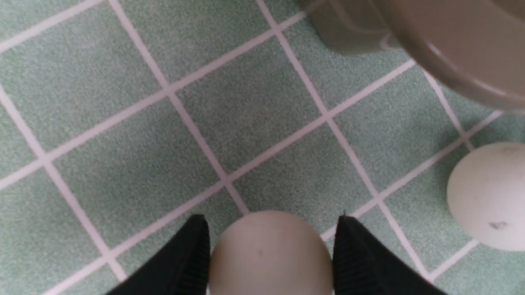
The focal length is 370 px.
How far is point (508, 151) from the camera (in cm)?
13.4
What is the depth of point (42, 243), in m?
0.127
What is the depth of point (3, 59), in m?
0.128
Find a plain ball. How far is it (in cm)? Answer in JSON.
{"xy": [270, 256], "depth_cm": 10.3}
